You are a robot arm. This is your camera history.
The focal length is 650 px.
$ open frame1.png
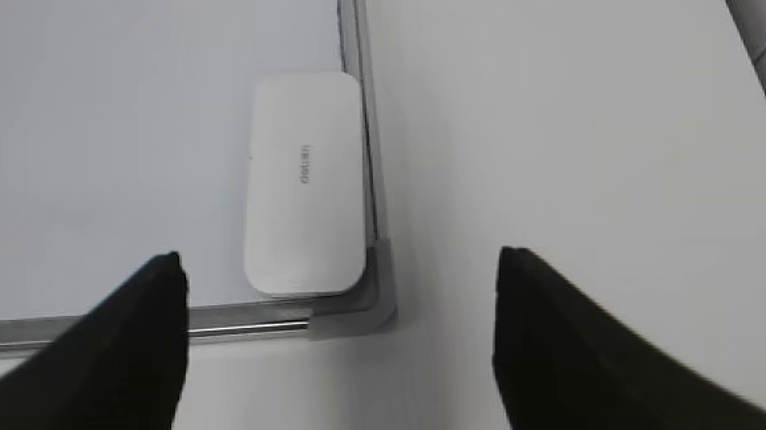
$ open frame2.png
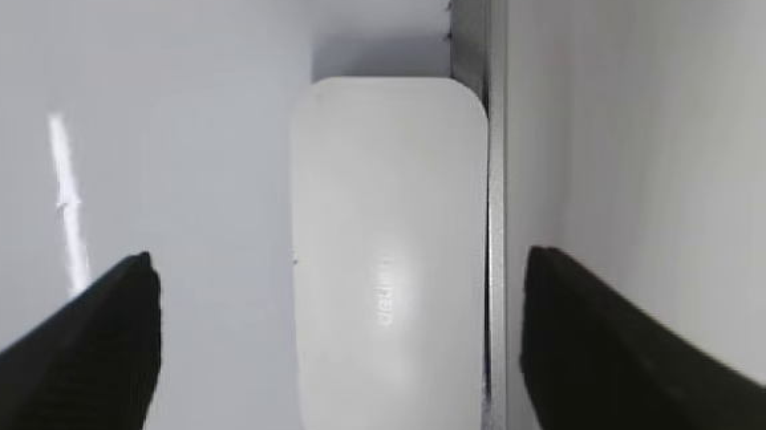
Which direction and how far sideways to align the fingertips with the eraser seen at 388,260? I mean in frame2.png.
right 0.018 metres
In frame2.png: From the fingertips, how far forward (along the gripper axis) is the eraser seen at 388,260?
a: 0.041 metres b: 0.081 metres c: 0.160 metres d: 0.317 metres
b
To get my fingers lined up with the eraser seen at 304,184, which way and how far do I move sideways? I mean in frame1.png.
left 0.014 metres
